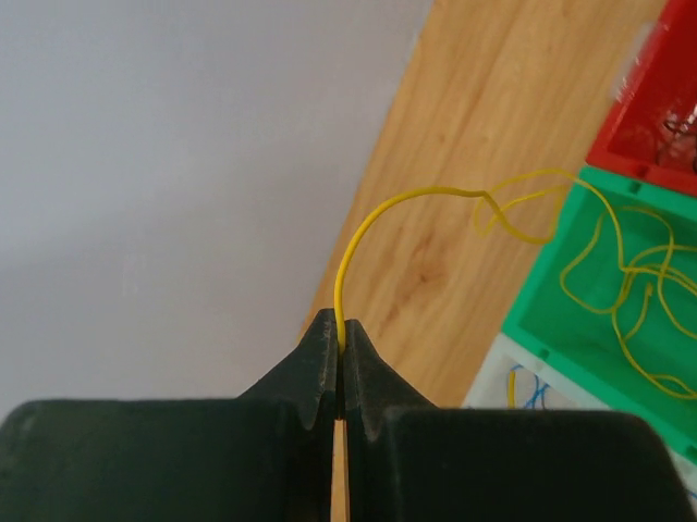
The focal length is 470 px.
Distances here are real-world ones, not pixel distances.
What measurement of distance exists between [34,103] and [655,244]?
47.7 centimetres

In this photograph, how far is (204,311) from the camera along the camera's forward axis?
545 millimetres

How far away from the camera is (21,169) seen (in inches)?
15.16

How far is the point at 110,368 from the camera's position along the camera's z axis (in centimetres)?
51.3

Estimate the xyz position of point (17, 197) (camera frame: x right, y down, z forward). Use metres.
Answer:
(-0.281, -0.054, 0.393)

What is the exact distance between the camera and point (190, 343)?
555 mm

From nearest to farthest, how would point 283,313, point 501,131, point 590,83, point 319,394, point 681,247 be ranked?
1. point 319,394
2. point 681,247
3. point 590,83
4. point 501,131
5. point 283,313

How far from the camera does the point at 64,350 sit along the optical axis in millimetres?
477

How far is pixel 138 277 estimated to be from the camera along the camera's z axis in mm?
484

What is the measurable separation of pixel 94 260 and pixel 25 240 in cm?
6.0

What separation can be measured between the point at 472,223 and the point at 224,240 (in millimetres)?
263

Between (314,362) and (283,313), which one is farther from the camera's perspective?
(283,313)

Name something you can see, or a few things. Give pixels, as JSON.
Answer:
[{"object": "thin yellow cable", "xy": [340, 294]}]

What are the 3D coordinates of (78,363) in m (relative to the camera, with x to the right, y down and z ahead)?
(-0.286, 0.109, 0.491)

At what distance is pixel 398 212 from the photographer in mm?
522

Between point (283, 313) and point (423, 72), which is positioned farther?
point (283, 313)

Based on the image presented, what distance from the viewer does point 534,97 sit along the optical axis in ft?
1.347

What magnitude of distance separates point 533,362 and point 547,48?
10.83 inches
